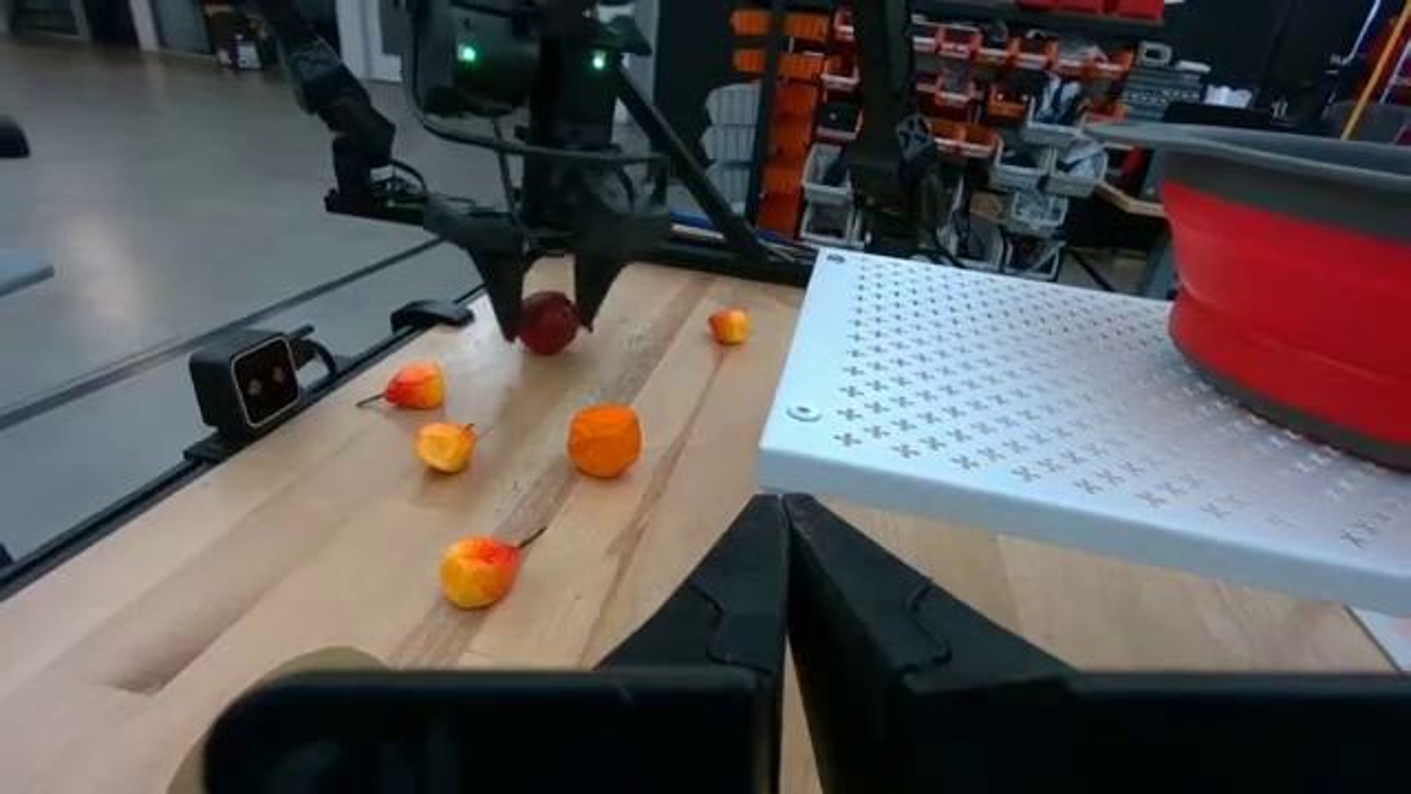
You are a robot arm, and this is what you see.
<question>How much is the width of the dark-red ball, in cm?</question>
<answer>Approx. 4.1 cm.</answer>
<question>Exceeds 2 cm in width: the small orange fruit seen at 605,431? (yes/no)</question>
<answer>Yes.</answer>
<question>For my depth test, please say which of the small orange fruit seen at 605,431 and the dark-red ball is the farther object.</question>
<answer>The dark-red ball.</answer>
